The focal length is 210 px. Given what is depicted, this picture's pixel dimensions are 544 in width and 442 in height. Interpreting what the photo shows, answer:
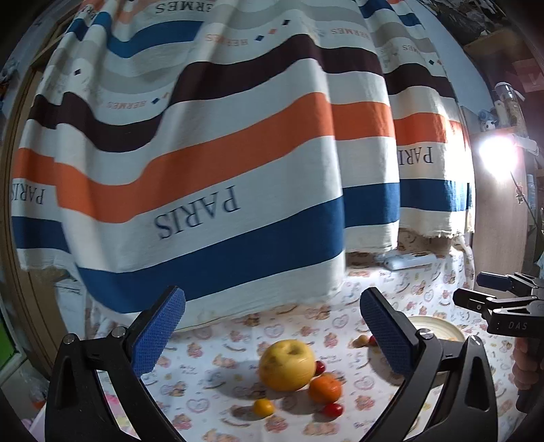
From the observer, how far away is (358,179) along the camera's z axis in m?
0.30

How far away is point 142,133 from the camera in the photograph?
287mm

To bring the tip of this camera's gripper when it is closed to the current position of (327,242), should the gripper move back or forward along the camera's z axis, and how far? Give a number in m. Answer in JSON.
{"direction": "forward", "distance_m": 0.103}

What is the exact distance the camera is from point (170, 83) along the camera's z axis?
303mm

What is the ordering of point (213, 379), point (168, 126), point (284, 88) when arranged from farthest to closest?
1. point (213, 379)
2. point (284, 88)
3. point (168, 126)

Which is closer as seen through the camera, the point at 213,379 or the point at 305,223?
the point at 305,223

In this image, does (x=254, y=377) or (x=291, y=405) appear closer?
(x=291, y=405)

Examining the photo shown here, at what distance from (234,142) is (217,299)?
0.21 metres

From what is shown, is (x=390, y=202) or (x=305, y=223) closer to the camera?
(x=305, y=223)

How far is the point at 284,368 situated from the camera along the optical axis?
24.2 cm

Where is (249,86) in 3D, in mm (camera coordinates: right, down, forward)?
(-32, -211, 262)

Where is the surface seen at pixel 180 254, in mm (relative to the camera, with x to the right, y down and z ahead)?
(-126, 37, 269)

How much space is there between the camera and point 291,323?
35.2cm

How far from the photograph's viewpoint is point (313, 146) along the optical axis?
22.9 centimetres

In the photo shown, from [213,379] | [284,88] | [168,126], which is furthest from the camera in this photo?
[213,379]

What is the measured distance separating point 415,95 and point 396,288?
414 mm

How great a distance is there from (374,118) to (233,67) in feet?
0.78

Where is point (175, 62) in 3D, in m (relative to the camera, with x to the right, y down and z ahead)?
(-0.195, -0.338, 0.293)

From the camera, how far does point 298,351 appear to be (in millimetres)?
273

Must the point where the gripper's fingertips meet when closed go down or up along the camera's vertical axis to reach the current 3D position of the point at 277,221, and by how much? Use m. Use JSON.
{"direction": "up", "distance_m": 0.042}

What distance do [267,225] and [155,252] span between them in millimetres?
161

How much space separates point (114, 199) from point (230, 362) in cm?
34.5

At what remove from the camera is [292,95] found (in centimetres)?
23.8

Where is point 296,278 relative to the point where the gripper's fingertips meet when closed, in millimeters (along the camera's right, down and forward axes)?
(32, 29, 124)

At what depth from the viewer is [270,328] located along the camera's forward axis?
13.68 inches

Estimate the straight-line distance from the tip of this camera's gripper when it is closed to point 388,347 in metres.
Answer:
0.08

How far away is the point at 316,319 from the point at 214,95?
1.357 feet
